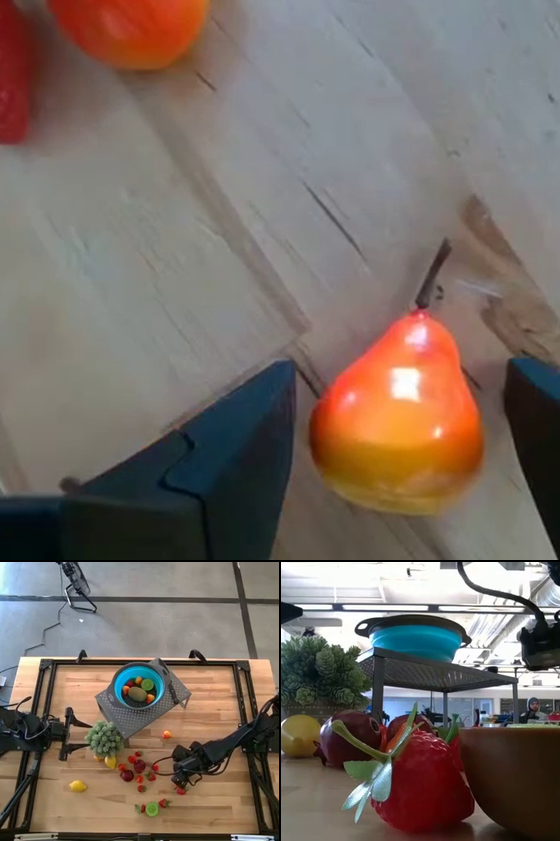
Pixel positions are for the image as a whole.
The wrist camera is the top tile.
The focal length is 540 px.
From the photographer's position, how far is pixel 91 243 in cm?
12.8

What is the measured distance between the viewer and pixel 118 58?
11.3 centimetres

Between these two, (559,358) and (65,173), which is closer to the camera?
(559,358)

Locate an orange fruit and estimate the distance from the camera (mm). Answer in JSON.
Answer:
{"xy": [128, 17], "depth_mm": 105}

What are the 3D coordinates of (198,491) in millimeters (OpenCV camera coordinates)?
(-9, 23, 60)

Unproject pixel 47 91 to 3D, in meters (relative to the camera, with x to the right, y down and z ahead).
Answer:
(-0.052, -0.042, 0.130)

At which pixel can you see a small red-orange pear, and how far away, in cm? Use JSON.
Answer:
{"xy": [396, 434], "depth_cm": 9.2}

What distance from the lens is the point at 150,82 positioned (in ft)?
0.402

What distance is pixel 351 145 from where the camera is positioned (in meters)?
0.109

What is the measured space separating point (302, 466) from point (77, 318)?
0.201ft

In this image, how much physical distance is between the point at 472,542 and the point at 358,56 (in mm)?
102

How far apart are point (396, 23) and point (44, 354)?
0.107 metres

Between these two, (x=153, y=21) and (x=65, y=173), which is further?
(x=65, y=173)

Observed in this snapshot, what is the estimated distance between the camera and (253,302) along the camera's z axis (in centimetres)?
11.7

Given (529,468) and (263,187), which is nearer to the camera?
(529,468)

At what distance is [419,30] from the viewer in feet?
0.340

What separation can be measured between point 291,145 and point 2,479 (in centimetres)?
10.6

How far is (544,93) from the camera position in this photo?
0.097 metres

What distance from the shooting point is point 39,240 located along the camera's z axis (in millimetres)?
133
